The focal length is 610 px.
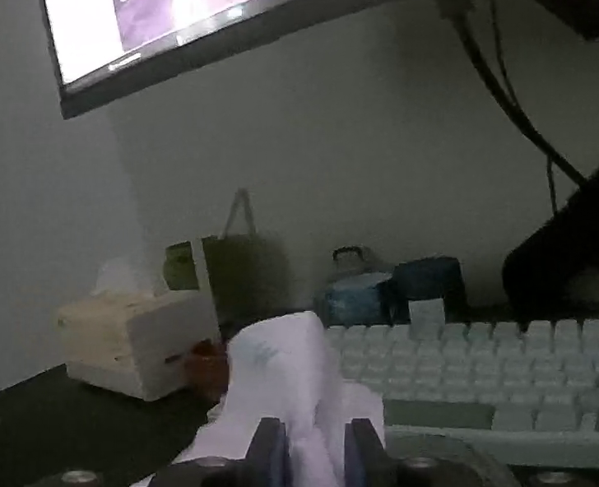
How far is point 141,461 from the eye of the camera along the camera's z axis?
37.7 centimetres

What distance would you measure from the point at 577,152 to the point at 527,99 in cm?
6.7

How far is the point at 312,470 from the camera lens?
113mm

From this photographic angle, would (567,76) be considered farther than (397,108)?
No

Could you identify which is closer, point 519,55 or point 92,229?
point 519,55

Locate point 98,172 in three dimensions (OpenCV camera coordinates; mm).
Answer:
(-299, -108, 880)

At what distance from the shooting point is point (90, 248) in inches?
36.25

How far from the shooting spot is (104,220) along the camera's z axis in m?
0.889

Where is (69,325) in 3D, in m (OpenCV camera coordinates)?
(-0.216, 0.074, 0.546)

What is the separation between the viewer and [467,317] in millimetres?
530

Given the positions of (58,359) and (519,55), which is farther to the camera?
(58,359)

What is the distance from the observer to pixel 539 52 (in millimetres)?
509

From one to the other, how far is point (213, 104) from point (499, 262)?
0.387 metres

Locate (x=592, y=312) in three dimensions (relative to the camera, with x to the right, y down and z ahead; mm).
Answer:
(246, 55, 475)

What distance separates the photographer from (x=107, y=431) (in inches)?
17.16

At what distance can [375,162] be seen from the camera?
63.3 cm

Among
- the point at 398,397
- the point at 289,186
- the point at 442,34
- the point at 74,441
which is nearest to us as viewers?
the point at 398,397

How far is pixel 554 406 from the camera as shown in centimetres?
29.4

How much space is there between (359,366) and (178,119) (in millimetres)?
481

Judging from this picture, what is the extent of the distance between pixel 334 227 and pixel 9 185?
0.665 meters

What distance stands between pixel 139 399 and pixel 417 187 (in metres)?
0.337

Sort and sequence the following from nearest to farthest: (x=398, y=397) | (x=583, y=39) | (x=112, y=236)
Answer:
(x=398, y=397), (x=583, y=39), (x=112, y=236)

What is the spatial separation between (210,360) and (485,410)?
0.781 feet
